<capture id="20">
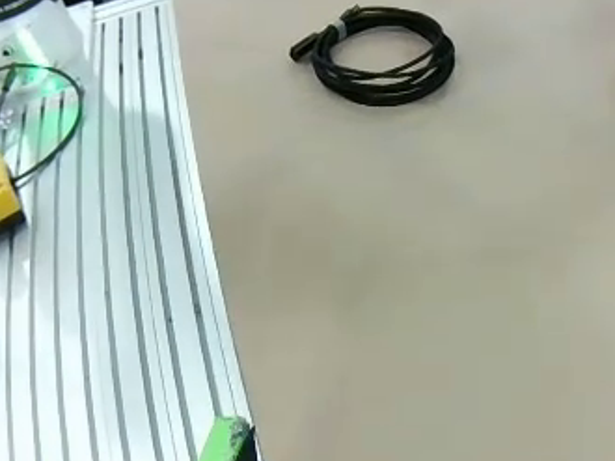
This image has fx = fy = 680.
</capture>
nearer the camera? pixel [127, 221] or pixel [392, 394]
Pixel [392, 394]
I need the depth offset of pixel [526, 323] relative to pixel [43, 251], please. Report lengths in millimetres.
-309 millimetres
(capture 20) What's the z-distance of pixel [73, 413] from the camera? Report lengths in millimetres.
592 millimetres
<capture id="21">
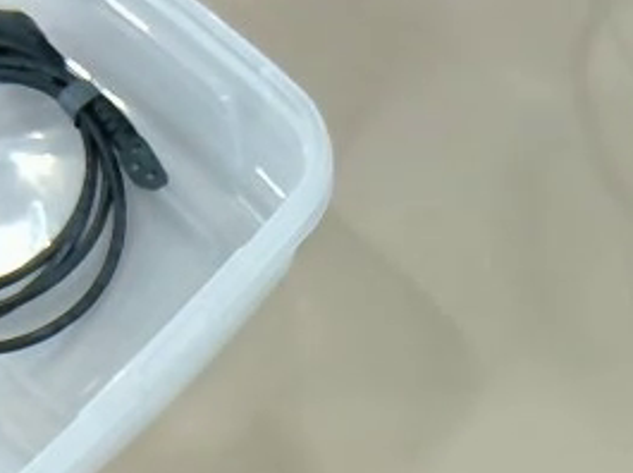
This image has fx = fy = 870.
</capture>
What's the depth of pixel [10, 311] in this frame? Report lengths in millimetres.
402 millimetres
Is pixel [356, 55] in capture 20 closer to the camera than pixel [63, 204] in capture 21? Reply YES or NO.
NO
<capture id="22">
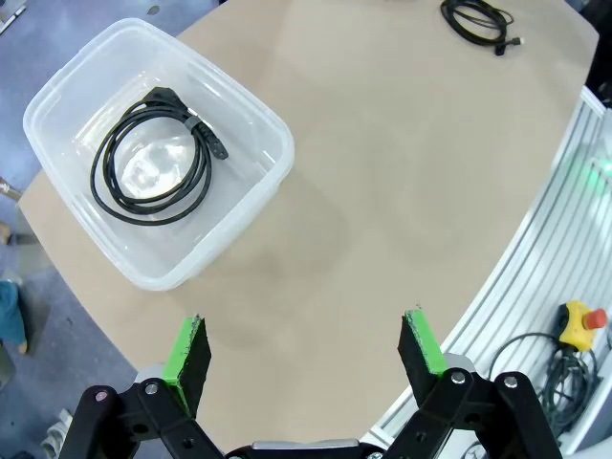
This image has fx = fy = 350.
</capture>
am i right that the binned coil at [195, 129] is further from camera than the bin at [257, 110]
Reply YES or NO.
YES
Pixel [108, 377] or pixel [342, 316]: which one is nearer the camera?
Pixel [342, 316]
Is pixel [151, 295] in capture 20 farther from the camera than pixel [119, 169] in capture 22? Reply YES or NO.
YES
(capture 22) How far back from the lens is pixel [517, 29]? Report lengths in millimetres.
515 millimetres
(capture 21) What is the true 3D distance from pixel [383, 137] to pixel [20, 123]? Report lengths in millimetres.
199 millimetres
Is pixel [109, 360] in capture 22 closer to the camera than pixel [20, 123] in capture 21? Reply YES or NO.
NO
